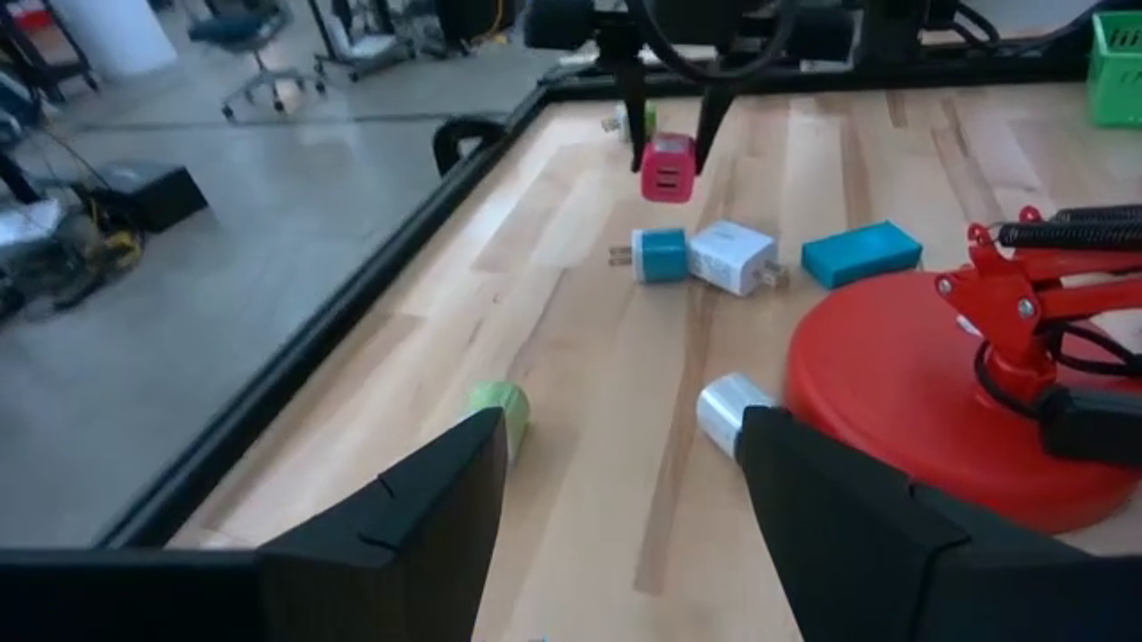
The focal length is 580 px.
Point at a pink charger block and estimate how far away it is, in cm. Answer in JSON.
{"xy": [671, 150], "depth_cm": 35.4}
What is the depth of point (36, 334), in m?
2.086
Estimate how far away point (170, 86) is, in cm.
449.4
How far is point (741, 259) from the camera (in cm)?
34.9
